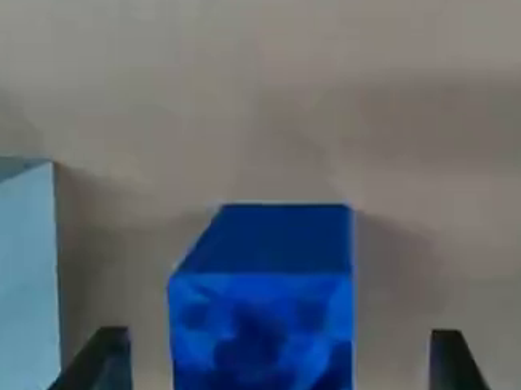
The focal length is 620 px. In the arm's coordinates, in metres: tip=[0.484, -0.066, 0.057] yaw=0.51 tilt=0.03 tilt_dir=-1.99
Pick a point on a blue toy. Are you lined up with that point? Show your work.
Blue toy: at (261, 333)
Spot straight below the gripper: (283, 347)
Offset right in the picture ≈ -0.004 m
Offset up in the picture ≈ 0.009 m
Picture right, in the arm's axes = (cos(yaw), sin(yaw)) = (cos(0.51), sin(0.51)) = (0.873, 0.488)
Picture up, in the arm's axes = (-sin(yaw), cos(yaw)) = (-0.488, 0.873)
Move = offset right · picture right + offset up · picture up = -0.004 · (0.873, 0.488) + 0.009 · (-0.488, 0.873) = (-0.008, 0.006) m
Goal = tip + move = (0.484, -0.066) + (-0.008, 0.006) = (0.476, -0.060) m
Length of the move = √((-0.008)² + 0.006²) = 0.010 m
Lined up (within 0.02 m)? 0.010 < 0.02, so yes
